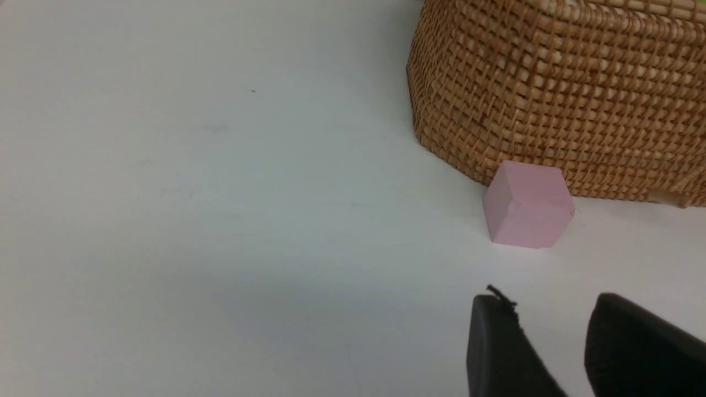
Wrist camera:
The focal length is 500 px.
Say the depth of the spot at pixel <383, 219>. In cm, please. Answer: 28.3 cm
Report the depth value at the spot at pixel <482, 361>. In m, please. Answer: 0.092 m
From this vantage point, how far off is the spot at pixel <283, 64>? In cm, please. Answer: 37.4 cm
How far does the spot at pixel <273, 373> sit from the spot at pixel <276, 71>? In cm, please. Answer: 23.2 cm
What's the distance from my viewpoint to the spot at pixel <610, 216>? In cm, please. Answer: 32.4 cm
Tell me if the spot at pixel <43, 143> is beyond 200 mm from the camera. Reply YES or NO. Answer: YES
